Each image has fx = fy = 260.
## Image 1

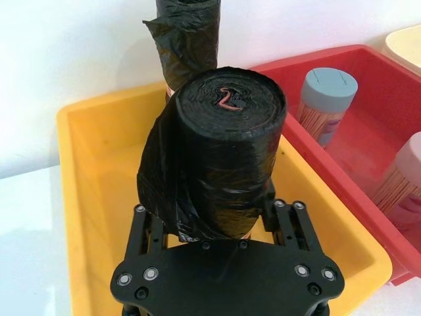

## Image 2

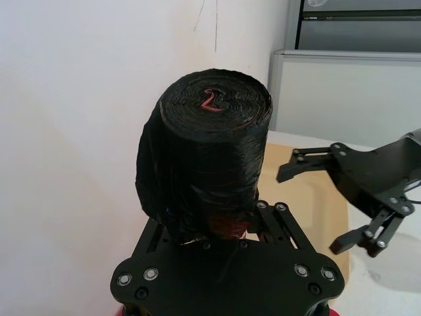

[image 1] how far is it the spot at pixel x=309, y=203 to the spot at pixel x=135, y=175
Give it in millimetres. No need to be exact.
About 174 mm.
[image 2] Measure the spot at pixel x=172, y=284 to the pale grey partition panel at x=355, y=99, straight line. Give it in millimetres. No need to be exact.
About 1319 mm.
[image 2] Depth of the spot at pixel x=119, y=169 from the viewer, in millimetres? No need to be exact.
About 307 mm.
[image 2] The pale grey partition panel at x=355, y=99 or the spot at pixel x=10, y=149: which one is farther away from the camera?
The pale grey partition panel at x=355, y=99.
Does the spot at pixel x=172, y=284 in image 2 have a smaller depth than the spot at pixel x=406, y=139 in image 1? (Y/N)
Y.
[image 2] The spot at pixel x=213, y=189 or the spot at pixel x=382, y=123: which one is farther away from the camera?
The spot at pixel x=382, y=123.
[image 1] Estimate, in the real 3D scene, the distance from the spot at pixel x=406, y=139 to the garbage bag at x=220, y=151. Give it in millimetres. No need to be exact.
About 305 mm.
